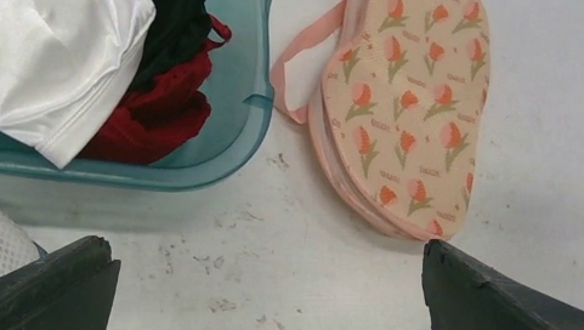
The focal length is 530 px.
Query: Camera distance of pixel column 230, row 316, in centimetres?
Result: 39.1
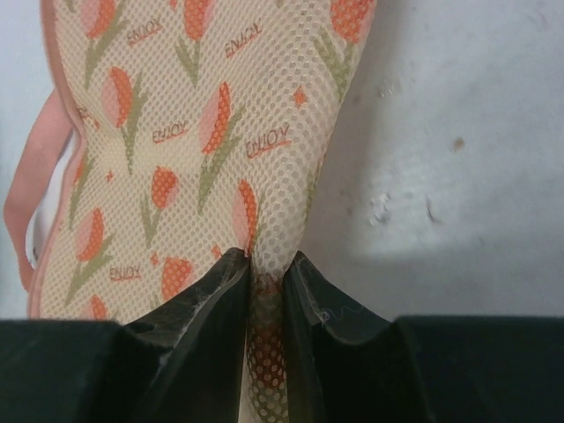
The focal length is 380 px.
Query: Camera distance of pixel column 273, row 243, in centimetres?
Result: 13.4
